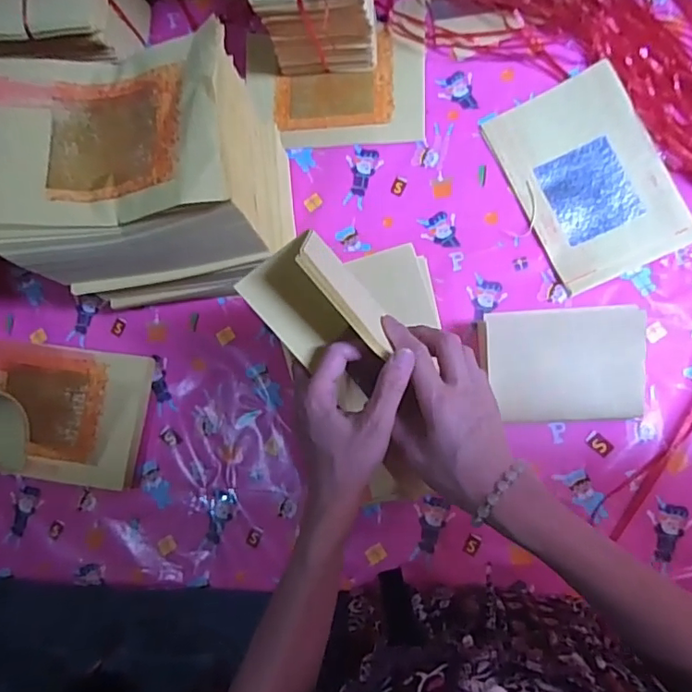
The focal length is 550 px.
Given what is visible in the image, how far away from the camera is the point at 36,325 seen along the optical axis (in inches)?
28.41

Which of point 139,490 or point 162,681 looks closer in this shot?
point 139,490

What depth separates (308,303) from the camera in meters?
0.458

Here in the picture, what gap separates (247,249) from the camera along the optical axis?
55.7 centimetres

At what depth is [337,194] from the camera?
0.691 meters

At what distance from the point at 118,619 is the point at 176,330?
3.622 ft

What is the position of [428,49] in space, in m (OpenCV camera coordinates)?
(0.104, -0.372, 0.697)

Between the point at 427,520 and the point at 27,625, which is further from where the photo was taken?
the point at 27,625

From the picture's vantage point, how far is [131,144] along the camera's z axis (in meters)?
0.495

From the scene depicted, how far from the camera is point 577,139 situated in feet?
2.137

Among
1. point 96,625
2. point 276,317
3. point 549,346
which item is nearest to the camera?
point 276,317

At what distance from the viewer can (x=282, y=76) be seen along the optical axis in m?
0.719

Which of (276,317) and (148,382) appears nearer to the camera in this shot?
(276,317)

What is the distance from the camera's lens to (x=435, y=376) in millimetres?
403

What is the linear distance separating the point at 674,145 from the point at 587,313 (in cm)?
24.0

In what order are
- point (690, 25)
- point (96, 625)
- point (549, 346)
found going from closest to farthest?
point (549, 346) < point (690, 25) < point (96, 625)

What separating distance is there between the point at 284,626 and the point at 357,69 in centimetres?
63.5

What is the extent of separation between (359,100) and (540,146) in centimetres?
23.1

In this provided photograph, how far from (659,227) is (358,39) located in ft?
1.348

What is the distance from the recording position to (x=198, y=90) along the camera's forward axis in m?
0.464

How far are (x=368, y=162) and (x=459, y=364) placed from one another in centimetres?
37.2

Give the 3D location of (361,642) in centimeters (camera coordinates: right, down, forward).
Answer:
(1.4, 24.7, 45.4)

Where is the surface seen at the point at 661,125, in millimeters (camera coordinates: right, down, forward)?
(362, -253, 628)
